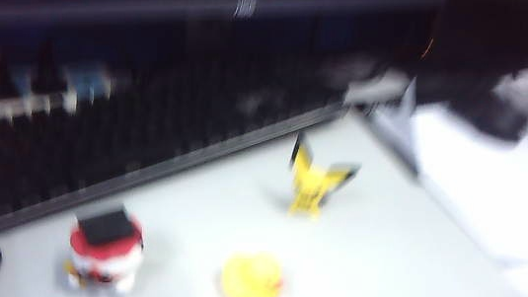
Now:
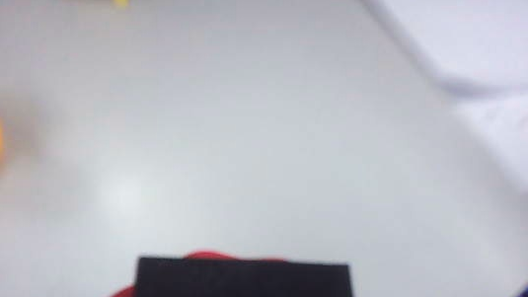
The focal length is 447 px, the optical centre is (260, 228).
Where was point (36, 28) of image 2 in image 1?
[284, 235]
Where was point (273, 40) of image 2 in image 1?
[397, 236]
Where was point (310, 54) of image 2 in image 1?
[418, 243]
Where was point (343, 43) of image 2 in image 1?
[438, 236]
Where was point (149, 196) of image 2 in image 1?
out of view
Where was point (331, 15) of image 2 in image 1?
[430, 219]
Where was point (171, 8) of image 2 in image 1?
[343, 221]
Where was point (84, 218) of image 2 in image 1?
out of view
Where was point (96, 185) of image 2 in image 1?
out of view
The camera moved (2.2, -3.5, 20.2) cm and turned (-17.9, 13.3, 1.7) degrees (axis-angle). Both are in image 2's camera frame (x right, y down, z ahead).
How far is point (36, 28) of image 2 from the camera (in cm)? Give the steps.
Same point in image 1: (284, 235)
Lens distortion: small
Without the rotation = (284, 235) rotated by (17.9, -13.3, -1.7) degrees = (175, 91)
Shift in x = 175 - 36 = 139 px
Pixels from centre = 175 - 260 = -85 px
Depth = (focal length · move right - pixels from centre · move ahead) / shift = (447 · 2.2 - (-85) · 20.2) / 139 = (983.4 - (-1717)) / 139 = 2700.4 / 139 = 19.4 cm
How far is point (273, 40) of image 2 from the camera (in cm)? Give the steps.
Same point in image 1: (397, 236)
Lens distortion: small
Without the rotation = (397, 236) rotated by (17.9, -13.3, -1.7) degrees = (290, 92)
Shift in y = 92 - 40 = 52 px
Pixels from centre = 92 - 228 = -136 px
Depth = (focal length · move down - pixels from centre · move ahead) / shift = (447 · (-3.5) - (-136) · 20.2) / 52 = (-1564.5 - (-2747.2)) / 52 = 1182.7 / 52 = 22.7 cm
